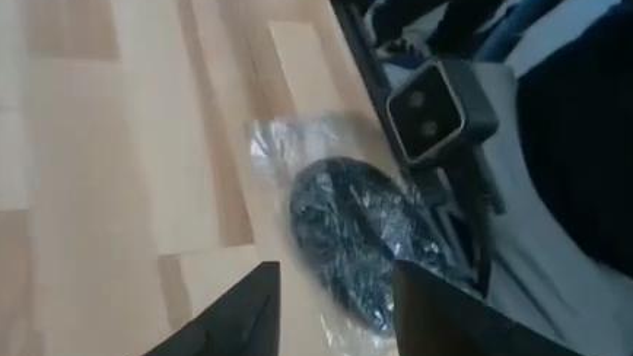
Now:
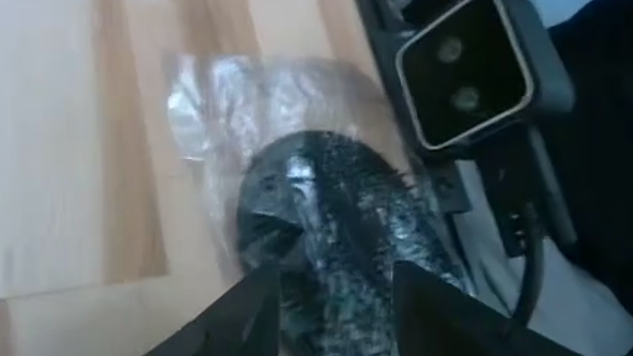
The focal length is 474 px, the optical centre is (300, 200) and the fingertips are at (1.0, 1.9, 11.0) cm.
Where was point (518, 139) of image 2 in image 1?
[465, 151]
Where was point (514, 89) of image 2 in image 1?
[455, 121]
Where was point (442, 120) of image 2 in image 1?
[416, 143]
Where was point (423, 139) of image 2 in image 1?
[407, 156]
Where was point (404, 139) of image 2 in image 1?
[395, 157]
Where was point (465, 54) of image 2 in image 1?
[426, 101]
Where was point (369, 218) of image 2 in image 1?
[372, 207]
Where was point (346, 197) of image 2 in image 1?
[356, 195]
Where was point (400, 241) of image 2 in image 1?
[394, 221]
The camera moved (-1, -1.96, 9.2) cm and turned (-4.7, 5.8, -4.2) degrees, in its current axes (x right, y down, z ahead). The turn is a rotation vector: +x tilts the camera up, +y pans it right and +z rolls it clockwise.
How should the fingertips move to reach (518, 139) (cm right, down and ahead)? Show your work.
Same point in image 1: (465, 151)
Lens distortion: small
With the camera's turn undone = (465, 151) rotated by (4.7, -5.8, 4.2) degrees = (419, 124)
Disparity in x = 419 - 518 = -99 px
Pixels from centre = 419 - 300 = 119 px
Depth = (focal length * move right - pixels from centre * move ahead) / disparity = (474 * (-1) - 119 * 9.2) / (-99) = (-474 - 1094.8) / (-99) = -1568.8 / (-99) = 15.8 cm
Right of the camera = (x - centre x) * depth / focal length = (518 - 300) * 15.8 / 474 = 7.3 cm
Down from the camera = (y - centre y) * depth / focal length = (139 - 200) * 15.8 / 474 = -2.0 cm
Offset = (right, down, depth) - fingertips = (7.3, -2.0, 15.8) - (1.0, 1.9, 11.0) = (6.3, -3.9, 4.8) cm
Between the fingers? no
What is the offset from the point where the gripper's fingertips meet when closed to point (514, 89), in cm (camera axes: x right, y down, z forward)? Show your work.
Same point in image 1: (455, 121)
Lens distortion: small
With the camera's turn undone = (455, 121) rotated by (4.7, -5.8, 4.2) degrees = (412, 93)
Disparity in x = 412 - 514 = -102 px
Pixels from centre = 412 - 300 = 112 px
Depth = (focal length * move right - pixels from centre * move ahead) / disparity = (474 * (-1) - 112 * 9.2) / (-102) = (-474 - 1030.4) / (-102) = -1504.4 / (-102) = 14.7 cm
Right of the camera = (x - centre x) * depth / focal length = (514 - 300) * 14.7 / 474 = 6.6 cm
Down from the camera = (y - centre y) * depth / focal length = (89 - 200) * 14.7 / 474 = -3.4 cm
Offset = (right, down, depth) - fingertips = (6.6, -3.4, 14.7) - (1.0, 1.9, 11.0) = (5.6, -5.3, 3.7) cm
Between the fingers? no
